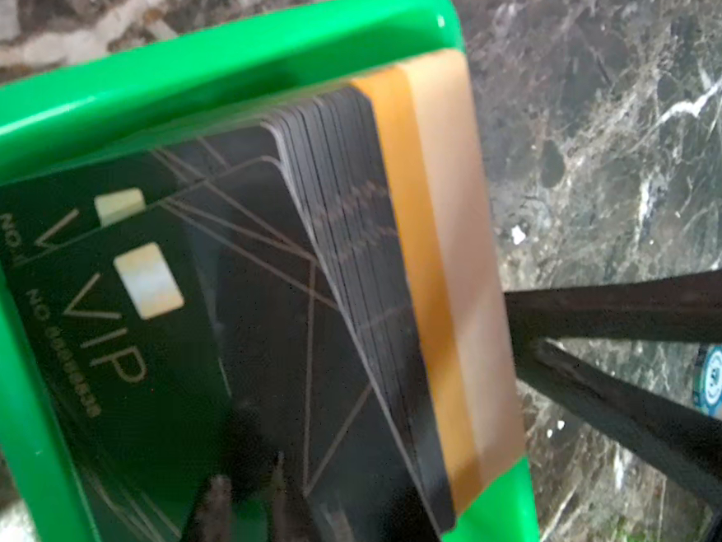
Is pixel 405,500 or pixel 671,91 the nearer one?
Pixel 405,500.
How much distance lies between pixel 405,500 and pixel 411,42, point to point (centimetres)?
7.6 centimeters.
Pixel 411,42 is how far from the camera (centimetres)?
10.3 centimeters.
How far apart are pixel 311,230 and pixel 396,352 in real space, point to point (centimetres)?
2.9 centimeters.
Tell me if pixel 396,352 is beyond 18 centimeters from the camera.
No.
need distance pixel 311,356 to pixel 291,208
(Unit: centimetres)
2.4 centimeters.
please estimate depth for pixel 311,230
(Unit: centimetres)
8.5 centimeters.
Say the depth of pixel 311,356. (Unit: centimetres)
9.3 centimeters.
